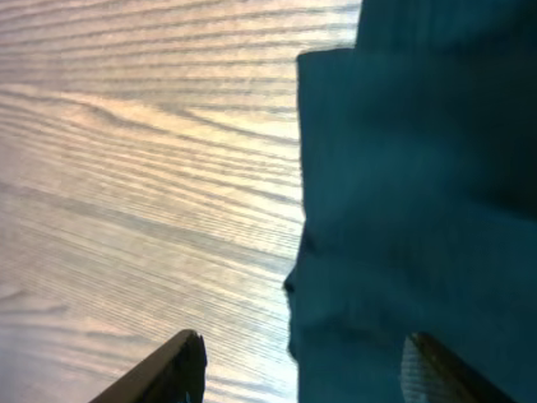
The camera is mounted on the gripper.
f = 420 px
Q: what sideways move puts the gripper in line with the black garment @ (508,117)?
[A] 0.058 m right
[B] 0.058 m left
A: [A]
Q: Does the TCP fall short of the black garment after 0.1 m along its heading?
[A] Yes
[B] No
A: [B]
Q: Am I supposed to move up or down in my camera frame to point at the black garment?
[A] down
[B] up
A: [B]
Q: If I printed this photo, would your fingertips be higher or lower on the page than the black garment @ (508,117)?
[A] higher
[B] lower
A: [B]
